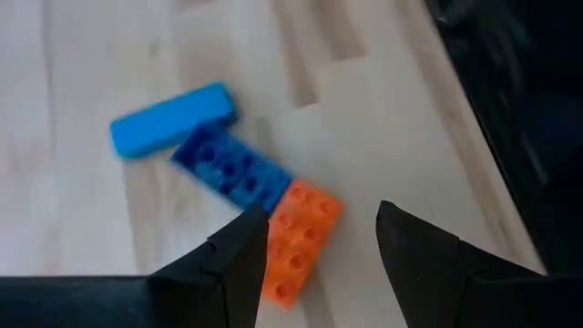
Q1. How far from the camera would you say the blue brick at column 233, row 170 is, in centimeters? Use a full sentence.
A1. From the viewpoint of this photo, the blue brick at column 233, row 170 is 16.5 centimeters away.

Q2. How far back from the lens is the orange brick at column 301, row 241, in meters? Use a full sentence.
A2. The depth of the orange brick at column 301, row 241 is 0.155 meters.

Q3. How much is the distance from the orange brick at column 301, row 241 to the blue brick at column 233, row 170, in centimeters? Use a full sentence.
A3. The segment joining the orange brick at column 301, row 241 and the blue brick at column 233, row 170 has a length of 5.4 centimeters.

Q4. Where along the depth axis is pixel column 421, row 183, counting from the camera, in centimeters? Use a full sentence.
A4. In camera coordinates, pixel column 421, row 183 has a depth of 18.4 centimeters.

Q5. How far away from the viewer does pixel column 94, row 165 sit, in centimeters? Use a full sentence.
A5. Along the camera's viewing axis, pixel column 94, row 165 is 18.7 centimeters out.

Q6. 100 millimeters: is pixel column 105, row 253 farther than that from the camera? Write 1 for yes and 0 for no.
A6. 1

